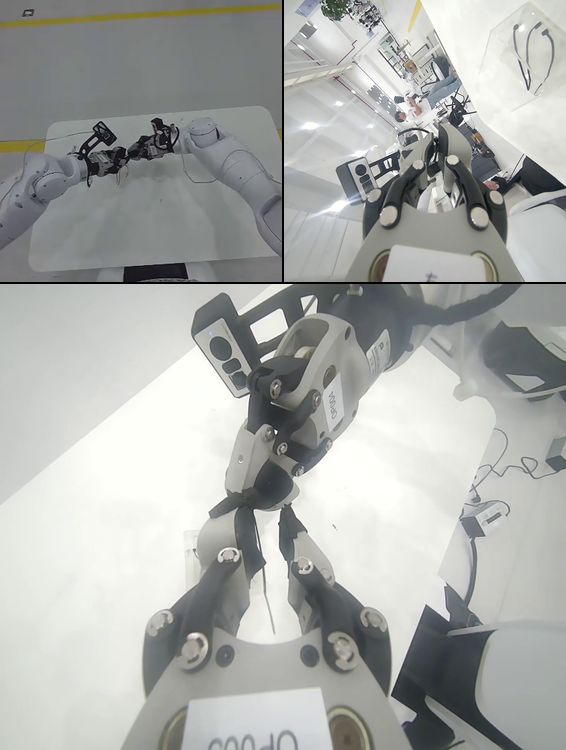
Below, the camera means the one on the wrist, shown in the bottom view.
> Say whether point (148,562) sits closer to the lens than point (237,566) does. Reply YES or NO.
NO
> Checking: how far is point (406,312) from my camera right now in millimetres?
around 120 mm
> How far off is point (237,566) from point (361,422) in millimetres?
around 422 mm
